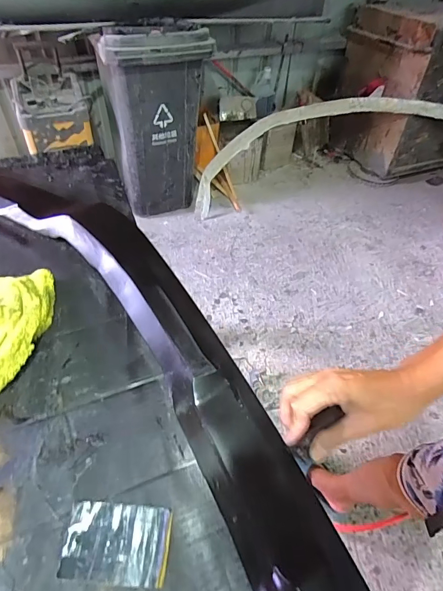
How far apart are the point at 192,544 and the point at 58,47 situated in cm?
202.3

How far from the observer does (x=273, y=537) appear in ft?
1.36

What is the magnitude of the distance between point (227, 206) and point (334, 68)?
122.2 cm

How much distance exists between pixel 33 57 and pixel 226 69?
992 mm

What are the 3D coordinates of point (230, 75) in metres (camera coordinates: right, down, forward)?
(0.053, -1.289, 2.026)

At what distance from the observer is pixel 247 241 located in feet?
6.35

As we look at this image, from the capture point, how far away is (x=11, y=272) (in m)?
0.66

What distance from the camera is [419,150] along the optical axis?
85.41 inches

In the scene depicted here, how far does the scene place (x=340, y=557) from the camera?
0.40 m

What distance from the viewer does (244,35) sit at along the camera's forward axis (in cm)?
190.2

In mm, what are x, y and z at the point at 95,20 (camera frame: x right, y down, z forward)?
(-506, -1105, 1352)

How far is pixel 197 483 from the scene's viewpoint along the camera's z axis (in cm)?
47.9

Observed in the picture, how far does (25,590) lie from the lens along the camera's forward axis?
417mm

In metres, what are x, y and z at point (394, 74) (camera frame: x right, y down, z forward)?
(0.923, -1.188, 1.891)

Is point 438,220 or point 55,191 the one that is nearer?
point 55,191

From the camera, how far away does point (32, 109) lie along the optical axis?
155.1 centimetres

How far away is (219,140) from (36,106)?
996 millimetres

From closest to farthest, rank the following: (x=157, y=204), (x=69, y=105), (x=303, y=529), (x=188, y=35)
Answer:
(x=303, y=529) < (x=188, y=35) < (x=69, y=105) < (x=157, y=204)

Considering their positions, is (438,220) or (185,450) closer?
(185,450)

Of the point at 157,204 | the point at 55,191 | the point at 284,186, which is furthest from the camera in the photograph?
the point at 284,186

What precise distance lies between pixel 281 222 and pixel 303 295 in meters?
0.53

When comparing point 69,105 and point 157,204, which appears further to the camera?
point 157,204

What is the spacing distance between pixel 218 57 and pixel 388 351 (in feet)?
5.58
